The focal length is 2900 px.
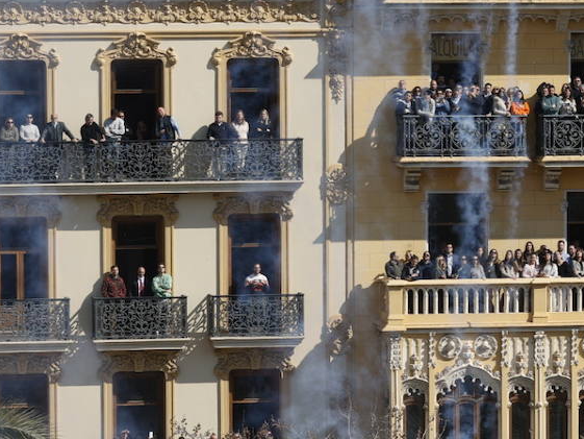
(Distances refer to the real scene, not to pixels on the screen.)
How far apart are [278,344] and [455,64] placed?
28.8 ft

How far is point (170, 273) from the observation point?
7615 cm

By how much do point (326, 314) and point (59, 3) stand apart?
35.3ft

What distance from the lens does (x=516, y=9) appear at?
7602 cm

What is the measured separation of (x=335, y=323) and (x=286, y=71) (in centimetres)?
678

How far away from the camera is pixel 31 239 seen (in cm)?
7616

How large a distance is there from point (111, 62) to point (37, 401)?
29.7 feet

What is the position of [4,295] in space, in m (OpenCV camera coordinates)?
(-7.52, 1.99, 76.27)

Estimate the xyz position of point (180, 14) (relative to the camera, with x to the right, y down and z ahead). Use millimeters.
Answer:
(-2910, -5357, 75859)

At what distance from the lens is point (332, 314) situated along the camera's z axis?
76954 millimetres

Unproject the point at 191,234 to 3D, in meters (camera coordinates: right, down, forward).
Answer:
(-2.65, 0.38, 76.30)

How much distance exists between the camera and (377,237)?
77064mm

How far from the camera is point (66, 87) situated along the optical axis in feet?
249

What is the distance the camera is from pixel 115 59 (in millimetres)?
76053

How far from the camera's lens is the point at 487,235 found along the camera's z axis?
77.1 metres

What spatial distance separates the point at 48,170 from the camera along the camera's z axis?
2959 inches

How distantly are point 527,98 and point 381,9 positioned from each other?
4531mm

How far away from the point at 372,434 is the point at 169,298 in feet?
20.7
